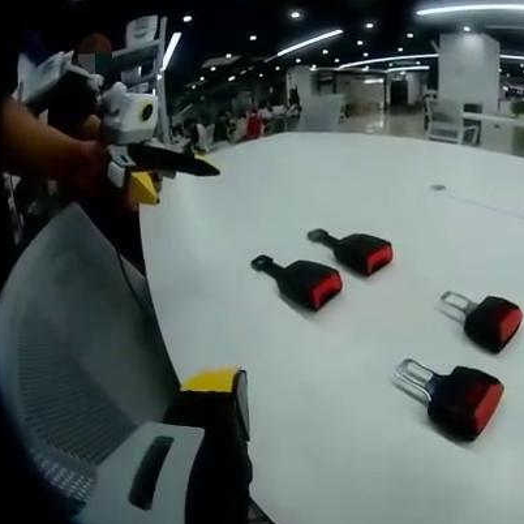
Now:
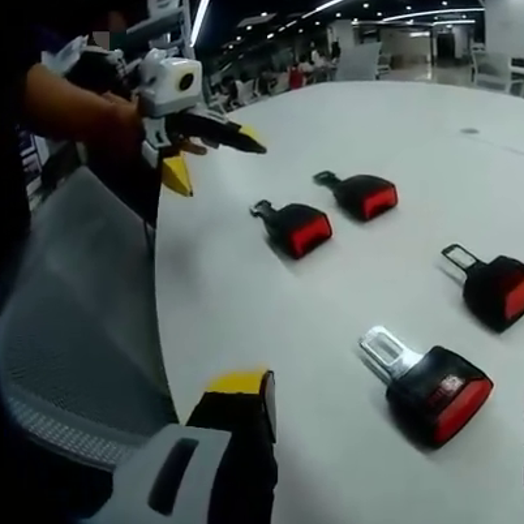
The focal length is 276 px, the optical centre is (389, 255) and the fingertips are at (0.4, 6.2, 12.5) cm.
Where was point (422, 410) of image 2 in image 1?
[462, 410]
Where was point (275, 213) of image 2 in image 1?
[283, 269]
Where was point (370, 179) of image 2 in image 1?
[367, 238]
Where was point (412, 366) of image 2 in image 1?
[443, 383]
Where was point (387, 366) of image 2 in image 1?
[421, 388]
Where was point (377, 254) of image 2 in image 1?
[385, 303]
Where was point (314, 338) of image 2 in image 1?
[350, 374]
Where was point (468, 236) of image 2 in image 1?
[457, 283]
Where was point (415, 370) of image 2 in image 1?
[447, 385]
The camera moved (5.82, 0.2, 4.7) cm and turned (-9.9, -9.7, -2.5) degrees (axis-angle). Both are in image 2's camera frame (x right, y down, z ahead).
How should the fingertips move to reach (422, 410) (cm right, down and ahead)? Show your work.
Same point in image 1: (462, 410)
Lens distortion: too large to triangulate
Depth by eye ≈ 12.6 cm
Right of the camera ≈ 1.7 cm
Down from the camera ≈ 8.0 cm
From the fingertips = (right, down, depth) - fingertips = (1.7, 8.0, 12.6) - (0.4, 6.2, 12.5) = (1.3, 1.8, 0.1) cm
Between the fingers? no
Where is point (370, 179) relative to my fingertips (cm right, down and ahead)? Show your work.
Same point in image 1: (367, 238)
Lens distortion: small
Without the rotation = (367, 238) rotated by (9.9, 9.7, 2.5) degrees = (416, 189)
Parallax in x = 416 - 370 = 46 px
Pixels from centre = 416 - 389 = 27 px
Depth = (focal length * move right - pixels from centre * move ahead) / parallax = (276 * 5.82 - 27 * 4.7) / 46 = (1606.32 - 126.9) / 46 = 1479.42 / 46 = 32.2 cm
Right of the camera ≈ -2.2 cm
Down from the camera ≈ -9.2 cm
From the fingertips = (right, down, depth) - fingertips = (-2.2, -9.2, 32.2) - (0.4, 6.2, 12.5) = (-2.6, -15.4, 19.7) cm
Between the fingers? no
